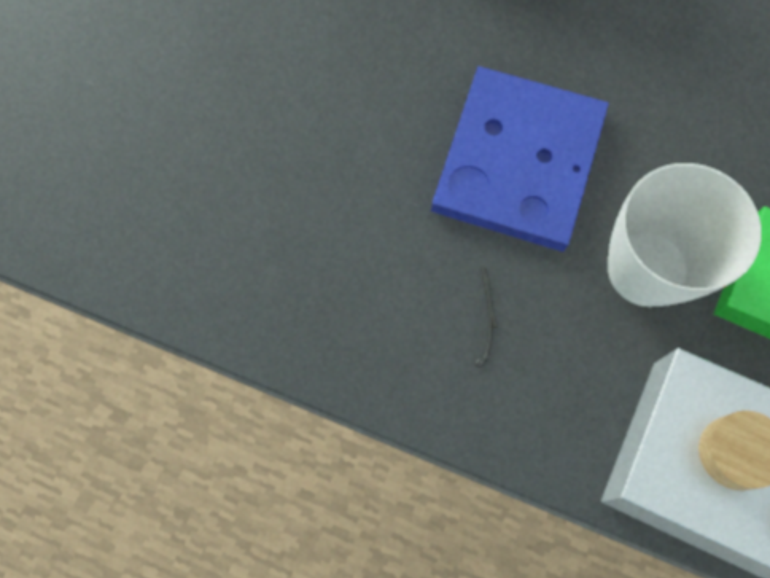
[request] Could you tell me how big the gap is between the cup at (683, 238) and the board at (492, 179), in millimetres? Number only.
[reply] 27
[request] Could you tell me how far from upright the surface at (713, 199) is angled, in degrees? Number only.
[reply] 7
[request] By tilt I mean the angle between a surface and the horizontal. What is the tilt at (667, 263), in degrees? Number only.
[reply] 0
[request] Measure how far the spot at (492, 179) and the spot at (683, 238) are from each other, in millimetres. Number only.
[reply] 133
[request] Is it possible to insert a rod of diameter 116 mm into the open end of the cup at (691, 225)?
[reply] No.
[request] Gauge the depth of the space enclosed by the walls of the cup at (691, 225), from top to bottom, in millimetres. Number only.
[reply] 87
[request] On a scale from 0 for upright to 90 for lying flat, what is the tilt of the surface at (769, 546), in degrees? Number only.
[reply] 90
